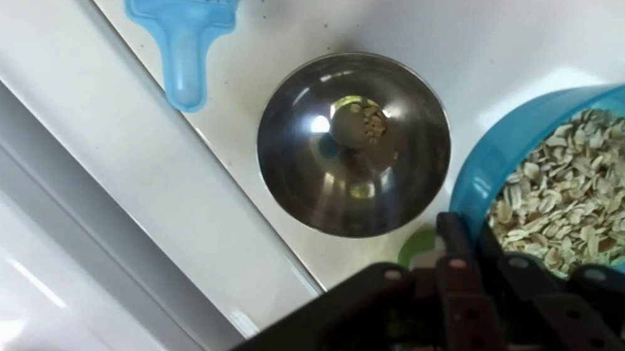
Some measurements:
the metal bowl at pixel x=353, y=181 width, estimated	4.6 inches
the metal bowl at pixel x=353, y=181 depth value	13.2 inches
